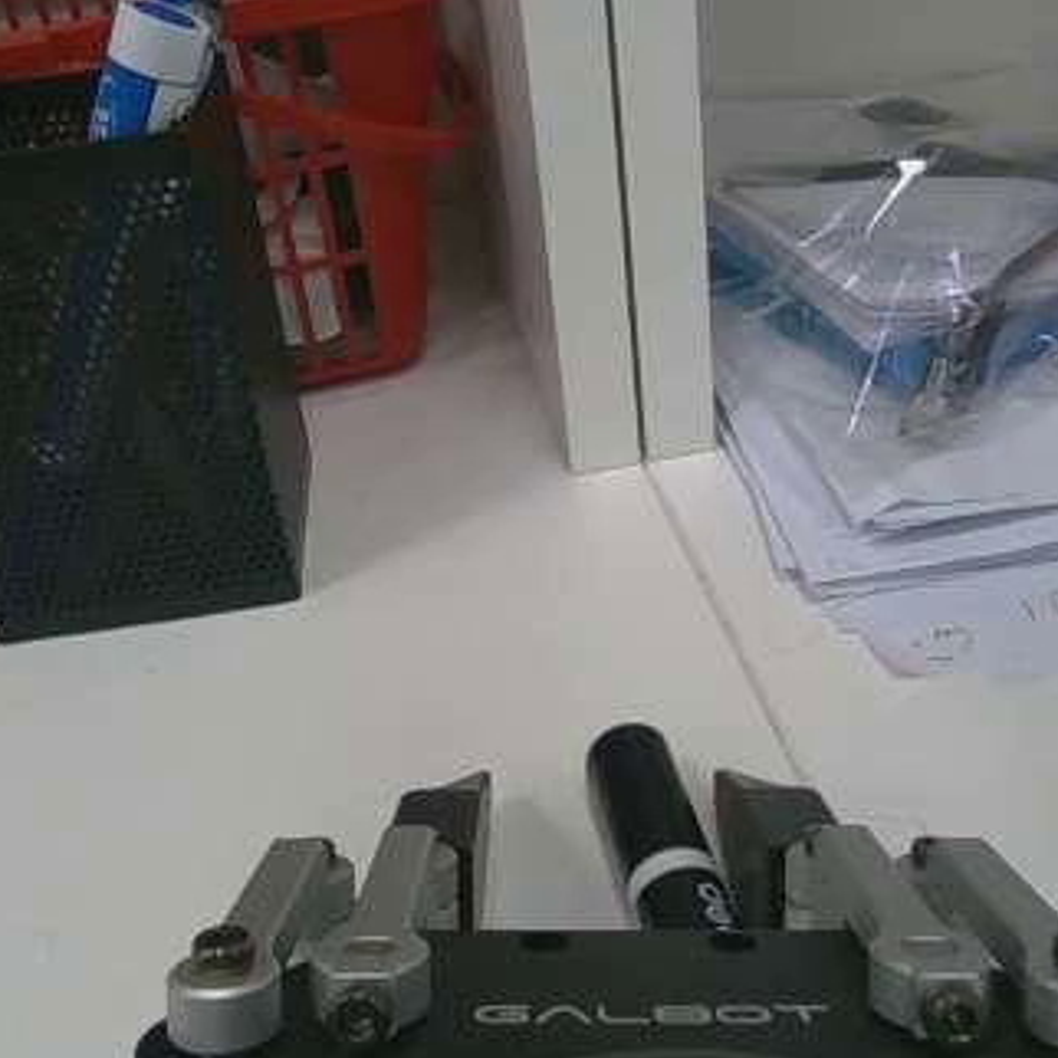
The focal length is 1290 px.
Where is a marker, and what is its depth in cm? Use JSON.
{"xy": [678, 892], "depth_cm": 18.0}
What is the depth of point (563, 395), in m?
0.32
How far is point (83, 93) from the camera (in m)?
0.30
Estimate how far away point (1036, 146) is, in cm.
42.8
